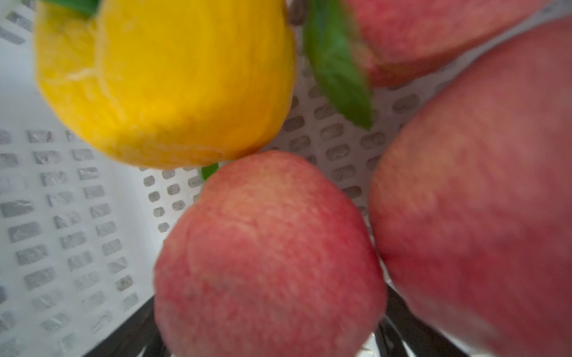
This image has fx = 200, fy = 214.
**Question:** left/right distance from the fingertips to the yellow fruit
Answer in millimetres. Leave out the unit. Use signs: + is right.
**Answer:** -29

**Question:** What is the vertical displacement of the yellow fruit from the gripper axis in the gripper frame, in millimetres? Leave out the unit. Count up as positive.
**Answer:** 85

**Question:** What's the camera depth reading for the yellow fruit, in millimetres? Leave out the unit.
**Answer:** 52

